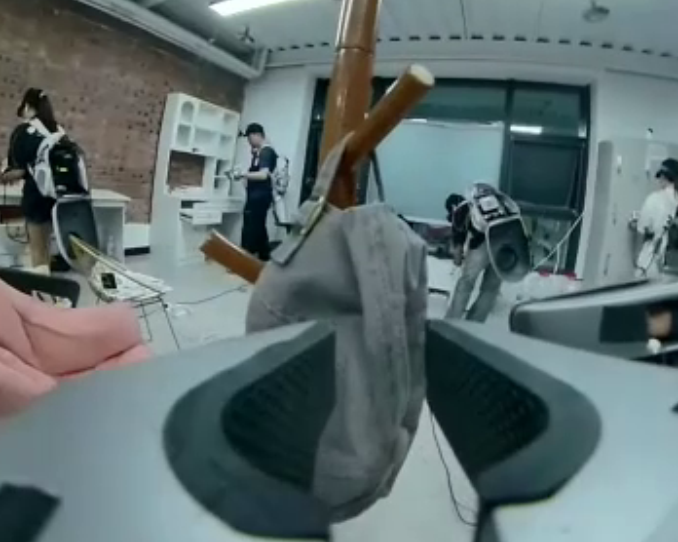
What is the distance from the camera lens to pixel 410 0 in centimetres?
174.0

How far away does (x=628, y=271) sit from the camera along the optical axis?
187.1cm

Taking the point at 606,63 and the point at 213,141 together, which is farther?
the point at 213,141

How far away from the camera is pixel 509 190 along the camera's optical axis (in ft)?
9.230

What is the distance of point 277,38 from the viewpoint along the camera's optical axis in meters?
2.759

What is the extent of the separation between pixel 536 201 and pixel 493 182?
534 millimetres

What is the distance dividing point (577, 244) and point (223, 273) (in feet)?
12.071

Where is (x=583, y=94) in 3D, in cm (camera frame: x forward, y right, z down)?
(212.6, 268.9, -176.6)

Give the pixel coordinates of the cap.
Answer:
(347, 328)

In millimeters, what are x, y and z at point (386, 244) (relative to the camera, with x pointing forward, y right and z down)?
(138, 22, -12)

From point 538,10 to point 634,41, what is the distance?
1.127m

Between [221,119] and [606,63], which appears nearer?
[606,63]

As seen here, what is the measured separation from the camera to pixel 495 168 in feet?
9.230

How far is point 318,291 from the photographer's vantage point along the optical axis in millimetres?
159

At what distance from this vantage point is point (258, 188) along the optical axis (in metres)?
2.772

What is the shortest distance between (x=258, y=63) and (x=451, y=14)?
100.90 inches

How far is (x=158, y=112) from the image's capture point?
2649 millimetres

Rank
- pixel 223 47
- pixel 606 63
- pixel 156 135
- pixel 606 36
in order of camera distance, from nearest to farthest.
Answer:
pixel 606 36, pixel 606 63, pixel 156 135, pixel 223 47
